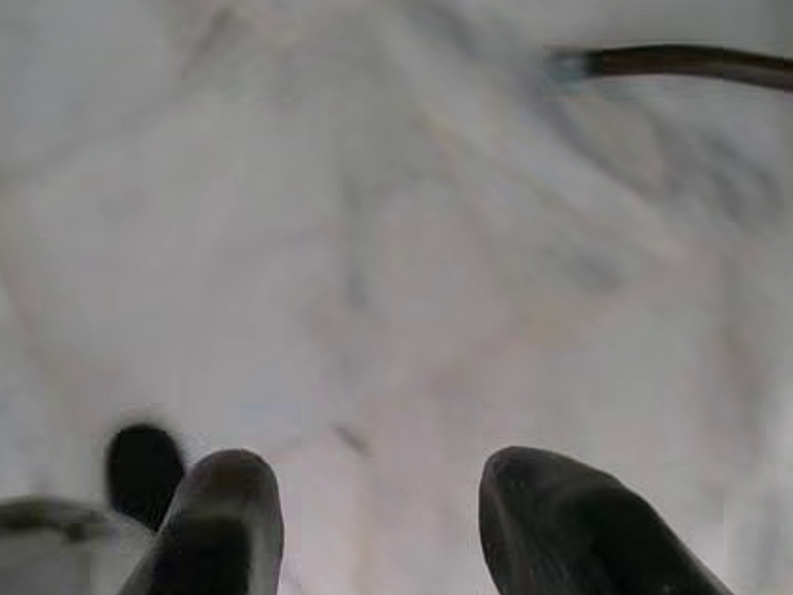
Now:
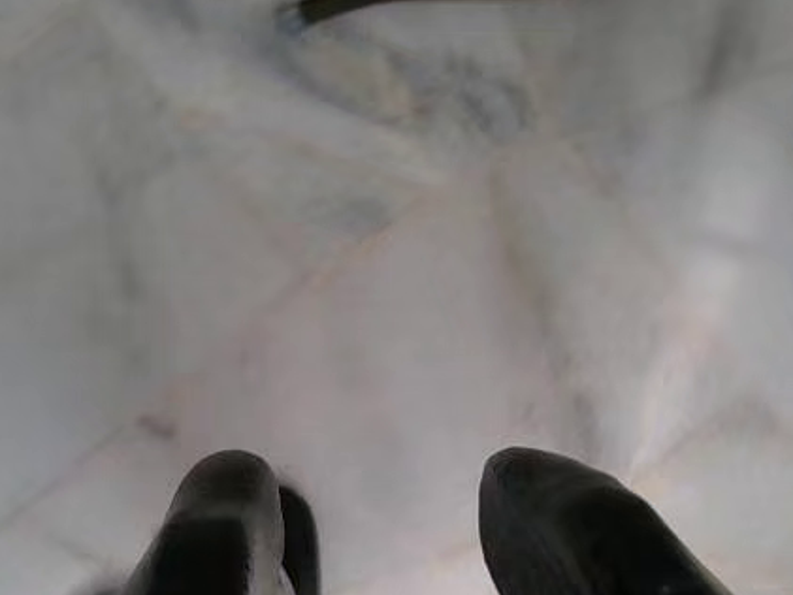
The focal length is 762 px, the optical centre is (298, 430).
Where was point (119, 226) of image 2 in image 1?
[354, 234]
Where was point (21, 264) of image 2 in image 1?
[251, 250]
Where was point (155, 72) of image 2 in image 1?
[419, 90]
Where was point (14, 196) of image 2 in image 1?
[257, 182]
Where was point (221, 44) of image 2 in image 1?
[490, 75]
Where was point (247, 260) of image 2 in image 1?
[473, 294]
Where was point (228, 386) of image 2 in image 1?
[430, 413]
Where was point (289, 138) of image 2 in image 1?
[538, 183]
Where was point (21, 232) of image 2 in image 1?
[257, 219]
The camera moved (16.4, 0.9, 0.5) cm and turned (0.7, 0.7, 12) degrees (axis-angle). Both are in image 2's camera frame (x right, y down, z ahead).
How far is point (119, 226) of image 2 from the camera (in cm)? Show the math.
In image 1: (354, 234)
Lens distortion: small
With the camera's turn undone = (354, 234) rotated by (-0.7, -0.7, -12) degrees = (304, 238)
Shift in x = 304 - 119 = 185 px
Pixels from centre = 304 - 298 = 6 px
Depth = (focal length · move right - pixels from centre · move ahead) / shift = (762 · 16.4 - 6 · 0.5) / 185 = (12496.8 - 3) / 185 = 12493.8 / 185 = 67.5 cm
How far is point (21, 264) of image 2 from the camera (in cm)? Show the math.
In image 1: (251, 250)
Lens distortion: small
With the camera's turn undone = (251, 250) rotated by (-0.7, -0.7, -12) degrees = (206, 274)
Shift in x = 206 - 21 = 185 px
Pixels from centre = 206 - 298 = -92 px
Depth = (focal length · move right - pixels from centre · move ahead) / shift = (762 · 16.4 - (-92) · 0.5) / 185 = (12496.8 - (-46)) / 185 = 12542.8 / 185 = 67.8 cm
